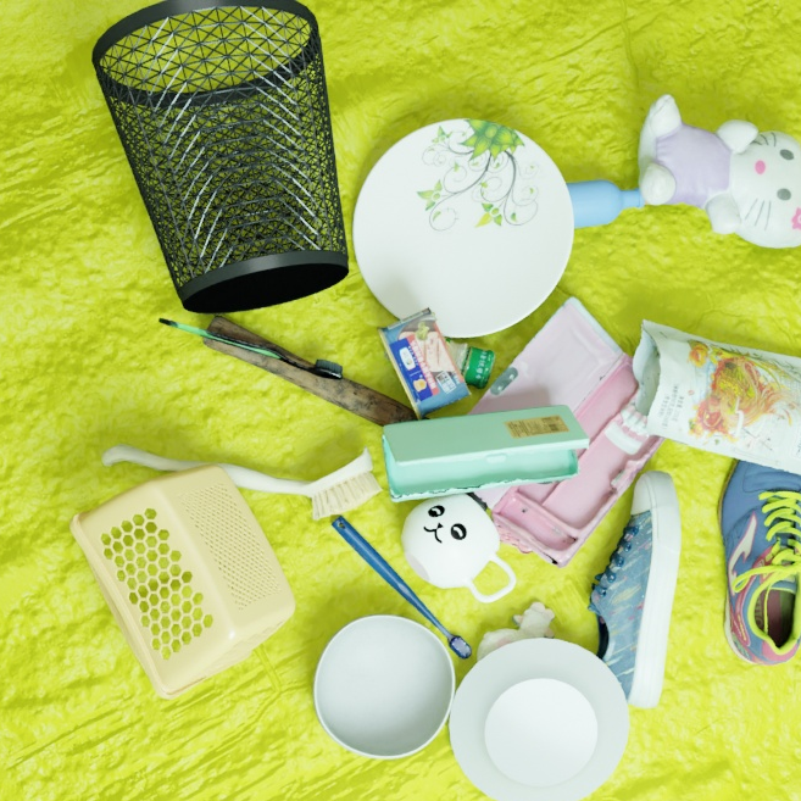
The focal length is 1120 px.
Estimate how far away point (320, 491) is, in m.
1.059
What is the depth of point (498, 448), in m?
1.006
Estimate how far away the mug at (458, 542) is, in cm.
107.7
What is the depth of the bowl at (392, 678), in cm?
106.0
